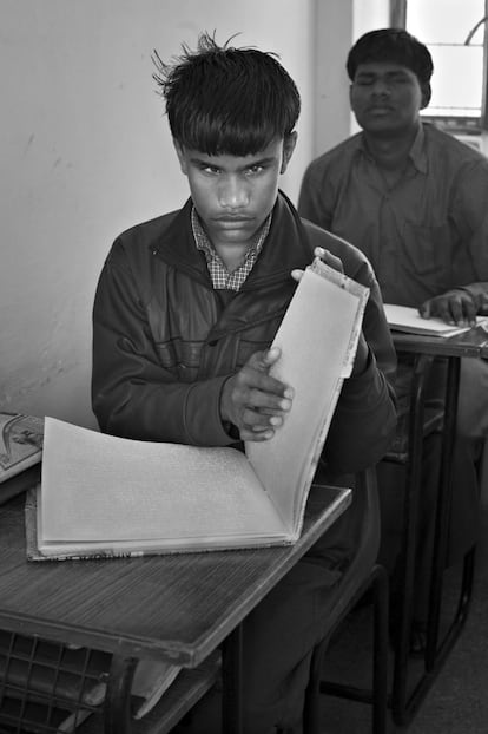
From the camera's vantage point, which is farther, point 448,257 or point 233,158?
point 448,257

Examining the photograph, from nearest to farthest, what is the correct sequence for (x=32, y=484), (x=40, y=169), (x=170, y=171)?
(x=32, y=484) → (x=40, y=169) → (x=170, y=171)

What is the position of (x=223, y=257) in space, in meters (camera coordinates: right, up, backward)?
(-0.03, 0.17, -1.67)

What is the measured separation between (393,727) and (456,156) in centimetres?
149

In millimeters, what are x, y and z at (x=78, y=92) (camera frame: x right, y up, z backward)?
(-364, 603, -2377)

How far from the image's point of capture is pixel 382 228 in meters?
2.98

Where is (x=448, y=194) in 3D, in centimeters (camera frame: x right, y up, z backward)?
(55, 46, -290)

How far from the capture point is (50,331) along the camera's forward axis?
2.37m

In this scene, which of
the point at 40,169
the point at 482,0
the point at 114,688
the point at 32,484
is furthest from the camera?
the point at 482,0

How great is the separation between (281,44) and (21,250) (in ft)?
5.47

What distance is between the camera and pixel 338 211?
9.94 ft

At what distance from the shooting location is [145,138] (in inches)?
107

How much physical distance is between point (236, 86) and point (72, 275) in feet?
3.24

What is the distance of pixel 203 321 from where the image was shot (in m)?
1.65

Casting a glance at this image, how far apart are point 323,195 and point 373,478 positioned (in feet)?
4.63

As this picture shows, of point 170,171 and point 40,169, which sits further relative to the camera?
point 170,171

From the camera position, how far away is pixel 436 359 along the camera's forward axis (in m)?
2.57

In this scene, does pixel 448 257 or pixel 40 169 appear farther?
pixel 448 257

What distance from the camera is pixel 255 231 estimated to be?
1652mm

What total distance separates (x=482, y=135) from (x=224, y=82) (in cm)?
269

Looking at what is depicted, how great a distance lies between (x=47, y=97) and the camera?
7.42ft

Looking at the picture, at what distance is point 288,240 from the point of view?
1.66 meters

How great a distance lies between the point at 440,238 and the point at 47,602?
2046 millimetres
